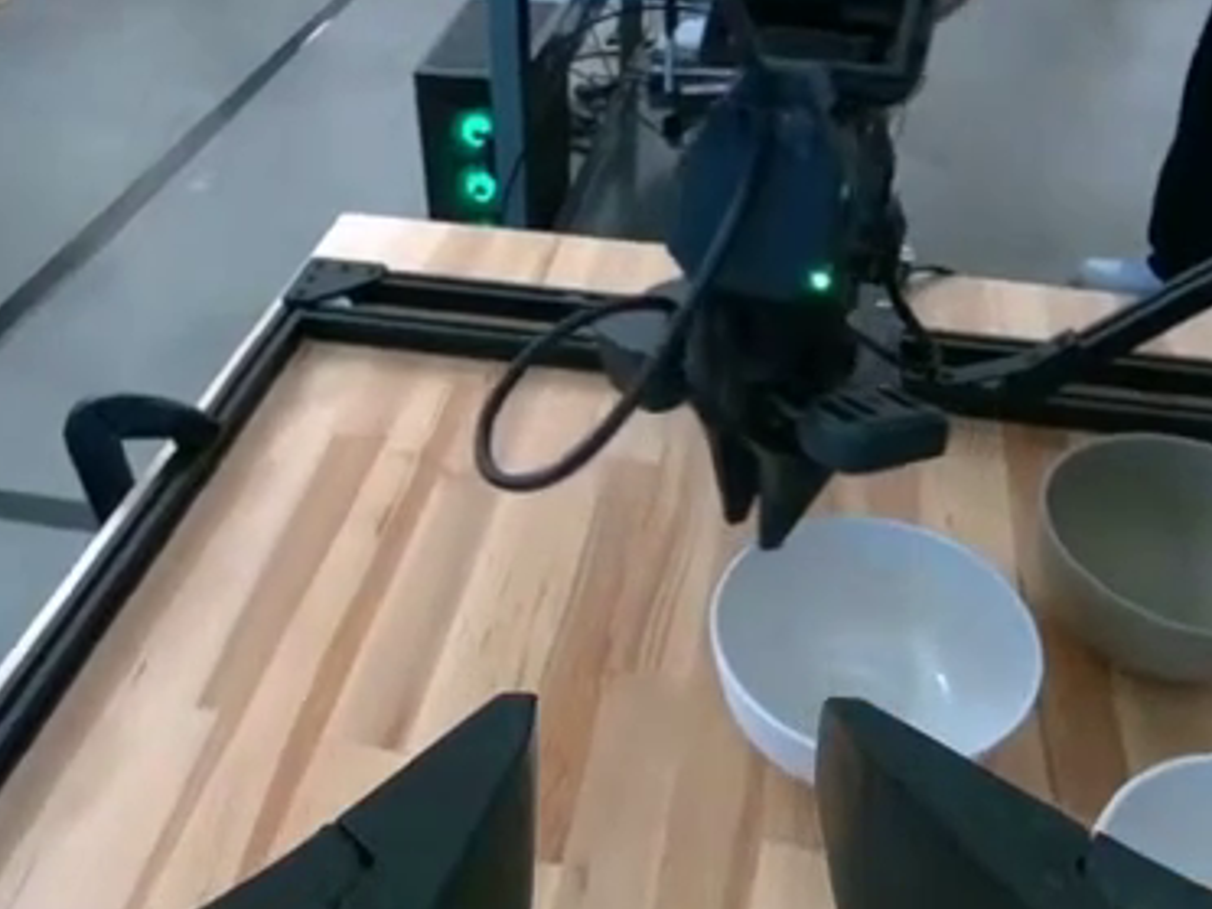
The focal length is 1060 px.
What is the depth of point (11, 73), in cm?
339.0
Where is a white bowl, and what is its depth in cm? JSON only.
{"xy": [871, 617], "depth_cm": 54.7}
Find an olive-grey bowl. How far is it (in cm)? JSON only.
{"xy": [1197, 568], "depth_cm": 58.1}
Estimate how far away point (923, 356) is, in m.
0.738
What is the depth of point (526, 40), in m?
1.676
